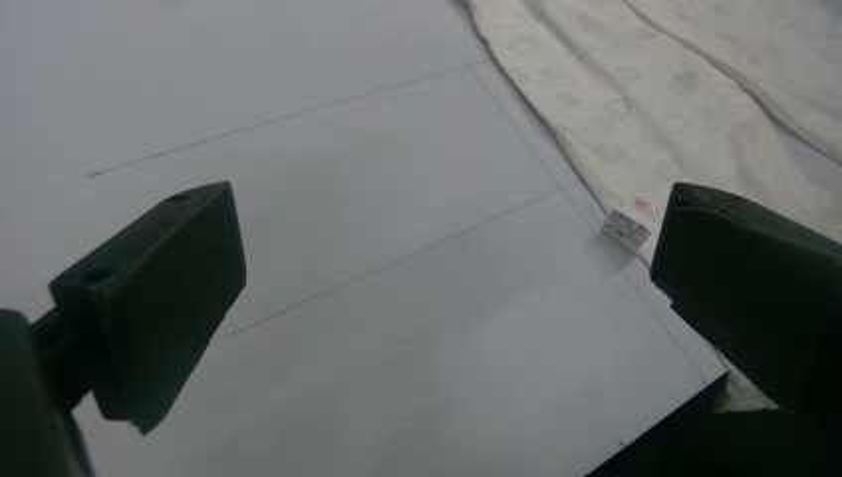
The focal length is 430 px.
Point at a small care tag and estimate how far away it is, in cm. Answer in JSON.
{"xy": [624, 233], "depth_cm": 19.9}
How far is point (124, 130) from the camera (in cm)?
19.8
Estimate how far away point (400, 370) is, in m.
0.167
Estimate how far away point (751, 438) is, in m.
0.173
